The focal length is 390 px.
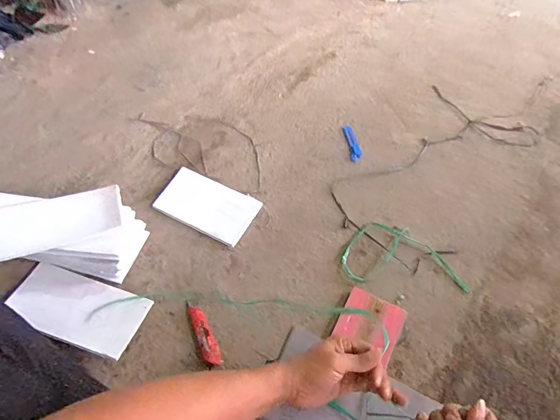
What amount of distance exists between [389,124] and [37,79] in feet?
3.442

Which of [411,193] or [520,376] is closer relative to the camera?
[520,376]

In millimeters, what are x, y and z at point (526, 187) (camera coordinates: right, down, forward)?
(669, -61, 1056)

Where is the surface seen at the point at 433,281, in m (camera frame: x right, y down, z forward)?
(0.356, 0.165, 0.900)

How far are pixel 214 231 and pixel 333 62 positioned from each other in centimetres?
74.7

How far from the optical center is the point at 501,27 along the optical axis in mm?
1472

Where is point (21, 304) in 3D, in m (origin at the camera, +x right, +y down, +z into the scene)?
(-0.511, 0.186, 0.770)

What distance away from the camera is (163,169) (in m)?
1.028

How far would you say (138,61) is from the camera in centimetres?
123.7

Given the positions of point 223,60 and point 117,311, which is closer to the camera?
point 117,311

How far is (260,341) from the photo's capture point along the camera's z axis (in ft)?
2.609

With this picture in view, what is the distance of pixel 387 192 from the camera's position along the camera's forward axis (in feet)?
3.372

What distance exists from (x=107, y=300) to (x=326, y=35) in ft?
3.666

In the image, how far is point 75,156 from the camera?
101.7cm

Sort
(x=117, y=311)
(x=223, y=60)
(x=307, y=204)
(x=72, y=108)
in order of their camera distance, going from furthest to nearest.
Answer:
1. (x=223, y=60)
2. (x=72, y=108)
3. (x=307, y=204)
4. (x=117, y=311)

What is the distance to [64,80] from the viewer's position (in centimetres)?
117.1

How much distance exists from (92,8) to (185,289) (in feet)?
3.526

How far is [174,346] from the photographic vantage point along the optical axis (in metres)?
0.784

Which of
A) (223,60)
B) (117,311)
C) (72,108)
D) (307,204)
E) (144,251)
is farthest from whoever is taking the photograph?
(223,60)

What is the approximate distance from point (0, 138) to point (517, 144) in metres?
1.430

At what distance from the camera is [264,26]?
1.385 m

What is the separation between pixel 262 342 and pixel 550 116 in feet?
3.604

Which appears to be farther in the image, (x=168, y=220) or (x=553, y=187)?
(x=553, y=187)
